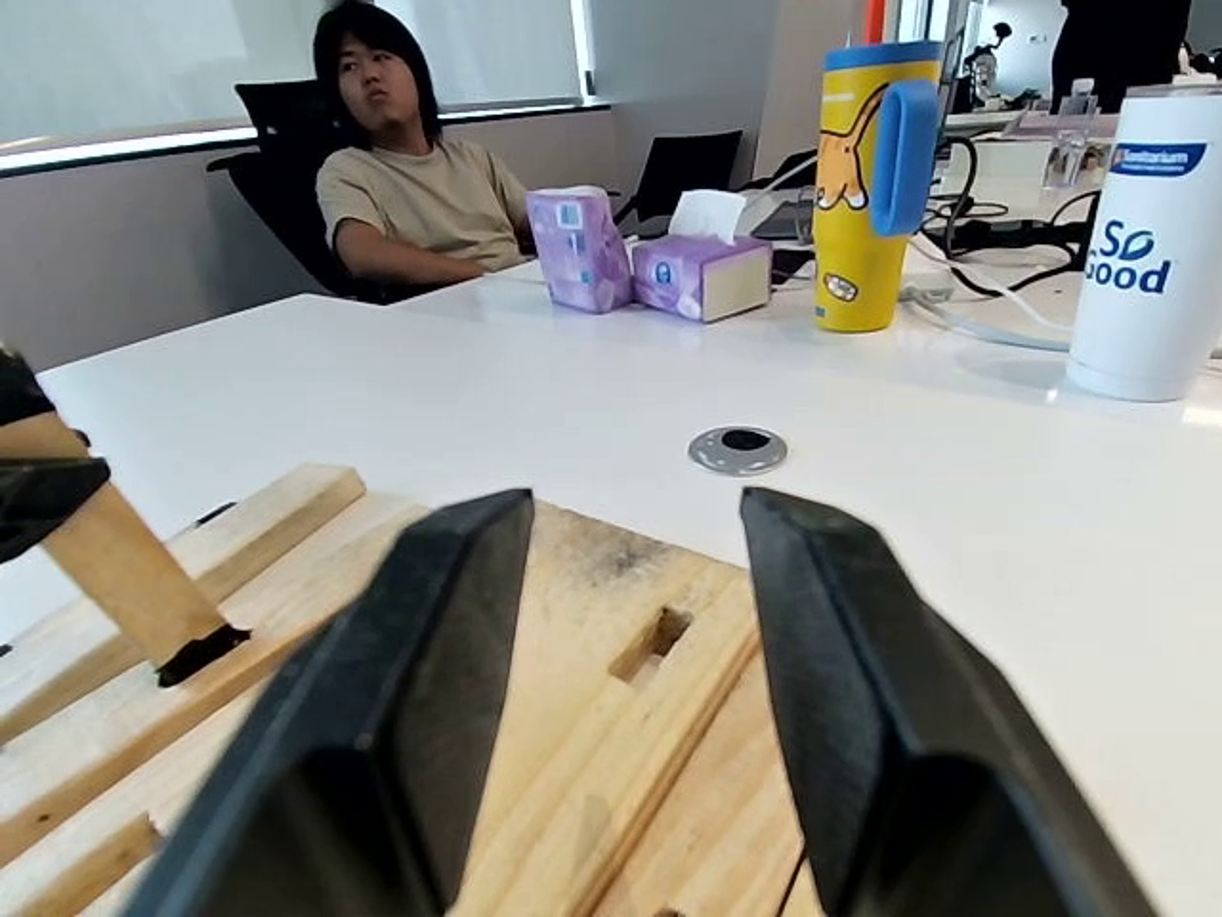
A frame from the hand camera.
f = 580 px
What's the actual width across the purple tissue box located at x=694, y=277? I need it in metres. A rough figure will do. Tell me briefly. The purple tissue box located at x=694, y=277 is approximately 0.08 m in width.
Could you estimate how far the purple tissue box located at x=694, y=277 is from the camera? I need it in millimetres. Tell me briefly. The distance from the camera to the purple tissue box located at x=694, y=277 is 559 mm.
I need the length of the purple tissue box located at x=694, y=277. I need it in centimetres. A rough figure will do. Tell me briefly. In real life, the purple tissue box located at x=694, y=277 is about 14 cm long.
